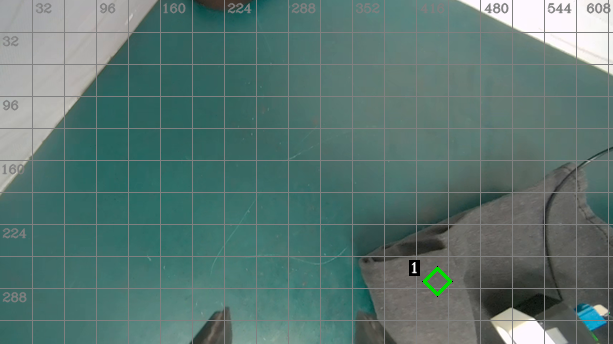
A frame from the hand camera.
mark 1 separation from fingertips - 6.3 inches
